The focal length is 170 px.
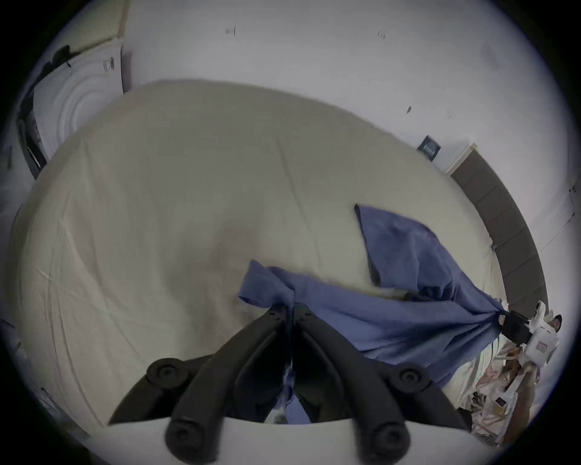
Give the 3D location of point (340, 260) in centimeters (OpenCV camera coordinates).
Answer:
(6.5, 3.5, 21.5)

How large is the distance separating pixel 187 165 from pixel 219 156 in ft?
0.184

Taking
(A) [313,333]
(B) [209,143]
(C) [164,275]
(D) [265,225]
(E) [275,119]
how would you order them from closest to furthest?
1. (A) [313,333]
2. (C) [164,275]
3. (D) [265,225]
4. (B) [209,143]
5. (E) [275,119]

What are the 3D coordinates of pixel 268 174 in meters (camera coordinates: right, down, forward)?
(-0.036, -0.092, 0.258)

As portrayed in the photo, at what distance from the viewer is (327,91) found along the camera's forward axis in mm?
638

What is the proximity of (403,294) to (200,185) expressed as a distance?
34.0cm

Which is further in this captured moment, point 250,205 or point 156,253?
point 250,205

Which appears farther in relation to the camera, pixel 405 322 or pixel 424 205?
pixel 424 205

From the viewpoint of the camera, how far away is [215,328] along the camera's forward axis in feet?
0.455

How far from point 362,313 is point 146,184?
1.104ft

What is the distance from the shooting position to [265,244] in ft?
0.649

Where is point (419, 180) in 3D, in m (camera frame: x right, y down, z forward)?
(0.453, -0.186, 0.477)

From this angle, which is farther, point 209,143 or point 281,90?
point 281,90

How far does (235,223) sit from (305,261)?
9.5 cm

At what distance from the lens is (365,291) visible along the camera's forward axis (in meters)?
0.201

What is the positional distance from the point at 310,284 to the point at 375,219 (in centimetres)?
17.0

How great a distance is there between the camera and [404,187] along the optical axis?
15.43 inches

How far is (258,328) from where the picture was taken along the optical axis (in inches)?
3.04

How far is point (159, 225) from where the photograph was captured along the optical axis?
0.170 m

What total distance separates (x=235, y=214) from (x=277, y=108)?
0.433 metres

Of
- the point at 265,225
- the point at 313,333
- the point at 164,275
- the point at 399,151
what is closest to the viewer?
the point at 313,333

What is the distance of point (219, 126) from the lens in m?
0.302

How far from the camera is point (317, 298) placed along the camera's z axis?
17.0cm
